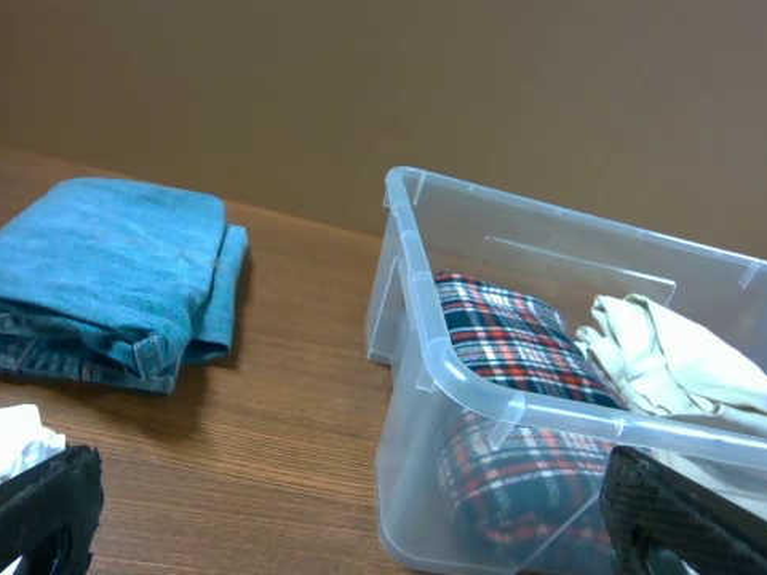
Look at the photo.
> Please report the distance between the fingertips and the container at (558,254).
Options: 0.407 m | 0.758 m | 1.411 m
0.407 m
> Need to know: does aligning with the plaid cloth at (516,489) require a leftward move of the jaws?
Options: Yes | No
No
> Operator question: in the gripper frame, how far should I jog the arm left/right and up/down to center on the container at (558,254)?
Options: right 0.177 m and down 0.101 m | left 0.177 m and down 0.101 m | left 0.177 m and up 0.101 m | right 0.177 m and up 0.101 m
right 0.177 m and down 0.101 m
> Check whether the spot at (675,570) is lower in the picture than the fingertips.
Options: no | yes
yes
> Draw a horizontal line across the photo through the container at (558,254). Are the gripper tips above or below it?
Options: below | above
below
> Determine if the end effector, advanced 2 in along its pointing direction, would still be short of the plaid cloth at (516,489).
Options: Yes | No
Yes
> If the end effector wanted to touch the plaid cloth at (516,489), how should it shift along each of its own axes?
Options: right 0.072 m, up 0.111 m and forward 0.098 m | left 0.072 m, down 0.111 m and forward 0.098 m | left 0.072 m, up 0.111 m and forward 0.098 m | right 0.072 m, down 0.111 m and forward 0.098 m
right 0.072 m, down 0.111 m and forward 0.098 m
